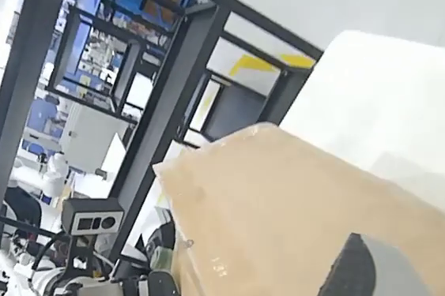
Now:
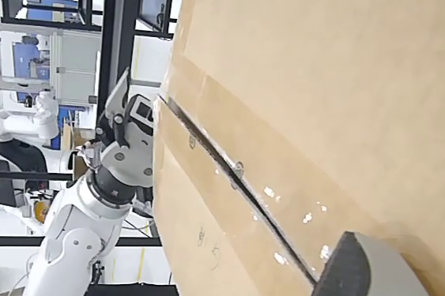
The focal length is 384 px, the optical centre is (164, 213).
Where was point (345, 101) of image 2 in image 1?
hidden
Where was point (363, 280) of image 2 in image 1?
on the gripper
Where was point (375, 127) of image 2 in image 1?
out of view
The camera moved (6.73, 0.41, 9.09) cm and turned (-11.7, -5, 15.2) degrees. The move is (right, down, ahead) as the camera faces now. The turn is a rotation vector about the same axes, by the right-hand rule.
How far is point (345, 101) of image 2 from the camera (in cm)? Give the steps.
Match in image 1: hidden, so can't triangulate
Depth by eye: about 11.0 cm
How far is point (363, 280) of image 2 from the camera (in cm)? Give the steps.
Match in image 1: it moves with the camera, so can't triangulate
Depth by eye: about 7.9 cm
